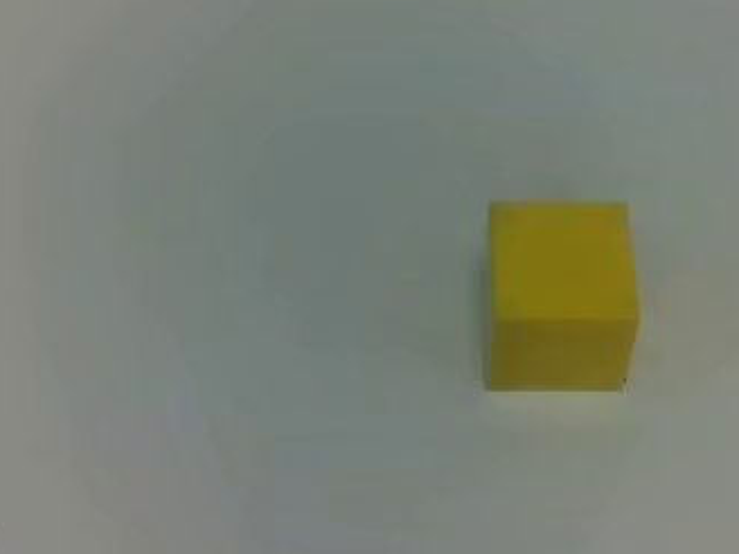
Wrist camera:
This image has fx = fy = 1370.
**If you stretched a string from the point at x=120, y=208 straight to the point at x=88, y=237, how long would it be? In millimeters, please.**
14 mm.

**Distance between the point at x=158, y=147 and the point at x=541, y=433 please
In millimeters, please.**
156 mm.

**Depth estimate for the point at x=287, y=453, please. In millimeters, please.**
383 mm.

**need distance the point at x=287, y=453 to the point at x=492, y=34
In millimeters, please.**
170 mm.

**From this vantage point, how far off is the point at x=492, y=34? In millimeters, please.**
468 mm.

**distance from camera to the point at x=120, y=208? In millimeters, please.**
431 mm.

**Can you tell if the point at x=88, y=237 is more than 900 mm away from the camera?**
No.

